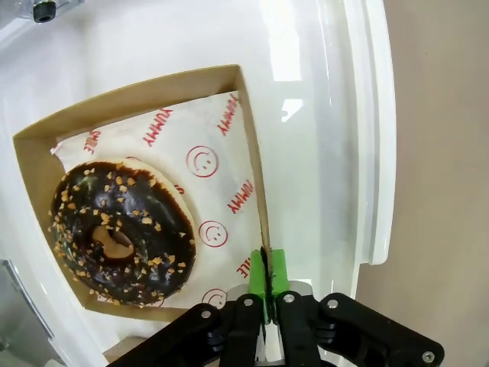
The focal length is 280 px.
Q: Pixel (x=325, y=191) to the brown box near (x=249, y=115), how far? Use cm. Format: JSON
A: {"result_cm": 5.7}
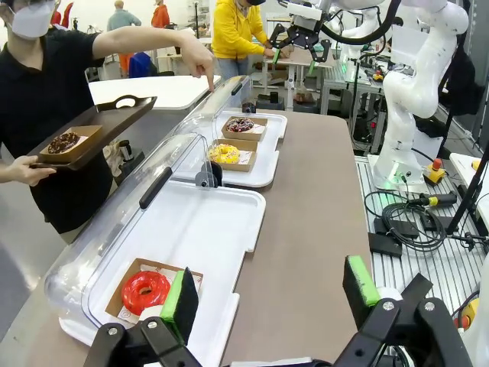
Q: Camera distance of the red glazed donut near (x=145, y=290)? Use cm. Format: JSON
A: {"result_cm": 44.1}
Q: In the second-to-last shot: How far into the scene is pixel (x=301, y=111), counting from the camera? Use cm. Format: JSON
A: {"result_cm": 13.2}
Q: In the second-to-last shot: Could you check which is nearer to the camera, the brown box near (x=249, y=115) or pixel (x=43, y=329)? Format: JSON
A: {"result": "brown box near (x=249, y=115)"}
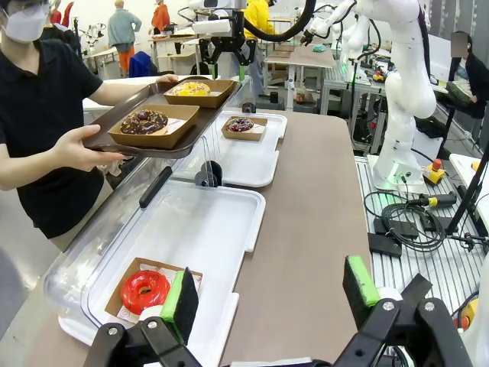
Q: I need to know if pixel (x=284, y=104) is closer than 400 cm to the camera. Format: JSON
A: {"result": true}
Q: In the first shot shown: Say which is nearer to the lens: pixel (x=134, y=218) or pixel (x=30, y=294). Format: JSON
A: {"result": "pixel (x=134, y=218)"}
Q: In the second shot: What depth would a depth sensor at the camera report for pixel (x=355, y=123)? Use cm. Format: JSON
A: {"result_cm": 272.2}
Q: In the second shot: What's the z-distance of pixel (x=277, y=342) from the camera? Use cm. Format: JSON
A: {"result_cm": 39.8}
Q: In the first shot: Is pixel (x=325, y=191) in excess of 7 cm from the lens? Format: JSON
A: {"result": true}
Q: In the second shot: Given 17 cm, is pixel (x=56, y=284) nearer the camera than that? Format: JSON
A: {"result": false}
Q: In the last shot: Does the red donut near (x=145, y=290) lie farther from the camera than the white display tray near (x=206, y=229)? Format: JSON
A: {"result": false}
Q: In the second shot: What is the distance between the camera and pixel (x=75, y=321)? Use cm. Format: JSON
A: {"result_cm": 39.9}
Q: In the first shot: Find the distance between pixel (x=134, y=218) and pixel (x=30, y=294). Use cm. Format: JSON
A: {"result_cm": 19.4}
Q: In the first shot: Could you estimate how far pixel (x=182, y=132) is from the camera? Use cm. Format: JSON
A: {"result_cm": 14.1}
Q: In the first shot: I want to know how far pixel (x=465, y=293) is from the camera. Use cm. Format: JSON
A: {"result_cm": 17.4}
